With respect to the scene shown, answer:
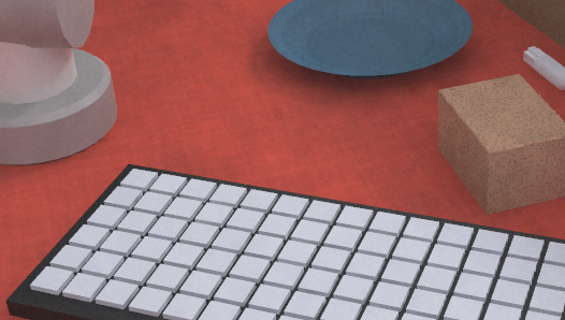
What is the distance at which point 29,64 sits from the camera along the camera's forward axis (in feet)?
2.24

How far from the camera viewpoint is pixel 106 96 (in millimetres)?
713

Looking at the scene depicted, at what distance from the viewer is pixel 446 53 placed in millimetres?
751

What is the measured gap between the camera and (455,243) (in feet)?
1.89

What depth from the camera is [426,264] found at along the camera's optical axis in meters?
0.57

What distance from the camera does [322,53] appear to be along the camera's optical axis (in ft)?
2.59

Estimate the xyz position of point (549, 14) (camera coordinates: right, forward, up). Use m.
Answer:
(0.192, 0.788, 0.105)

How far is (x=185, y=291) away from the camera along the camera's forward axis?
561 millimetres

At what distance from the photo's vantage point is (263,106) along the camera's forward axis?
0.74 m

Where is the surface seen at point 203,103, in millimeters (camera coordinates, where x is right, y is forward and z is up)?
(-53, 750, 38)

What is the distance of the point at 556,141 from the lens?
608mm
